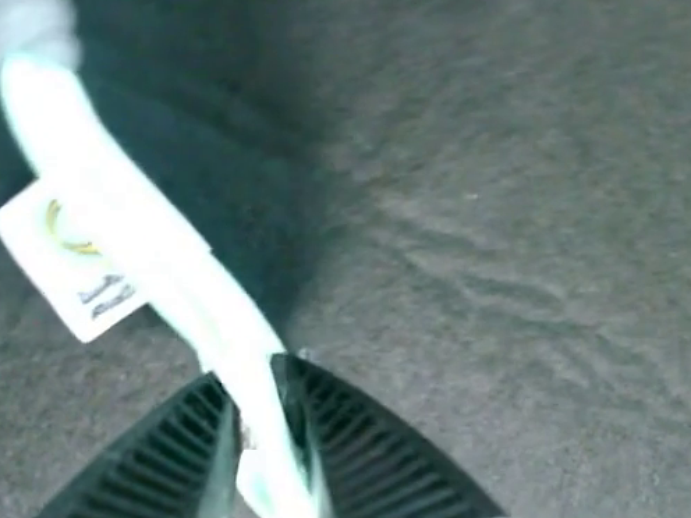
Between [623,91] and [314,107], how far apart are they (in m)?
0.07

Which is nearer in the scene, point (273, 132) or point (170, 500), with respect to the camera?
point (170, 500)

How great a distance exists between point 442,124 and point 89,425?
0.10 meters

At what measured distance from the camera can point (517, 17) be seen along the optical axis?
5.23 inches

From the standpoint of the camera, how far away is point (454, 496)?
0.297 feet

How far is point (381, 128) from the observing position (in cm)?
13.2

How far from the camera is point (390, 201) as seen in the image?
13.8 cm

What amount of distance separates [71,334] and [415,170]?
80 millimetres

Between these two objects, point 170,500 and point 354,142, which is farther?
point 354,142

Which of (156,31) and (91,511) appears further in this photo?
(156,31)

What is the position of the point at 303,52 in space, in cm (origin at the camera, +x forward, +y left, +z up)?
(12.4, 0.8, 4.0)

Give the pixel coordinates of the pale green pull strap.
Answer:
(131,236)

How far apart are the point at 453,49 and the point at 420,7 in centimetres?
1.1

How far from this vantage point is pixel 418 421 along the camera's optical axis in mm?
157

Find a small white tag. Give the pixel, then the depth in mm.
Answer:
(75, 265), 123 mm

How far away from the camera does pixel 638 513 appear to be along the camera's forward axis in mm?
189

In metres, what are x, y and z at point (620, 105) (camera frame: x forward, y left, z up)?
(0.145, -0.061, 0.034)

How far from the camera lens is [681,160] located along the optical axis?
15.5 centimetres

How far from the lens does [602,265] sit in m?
0.16
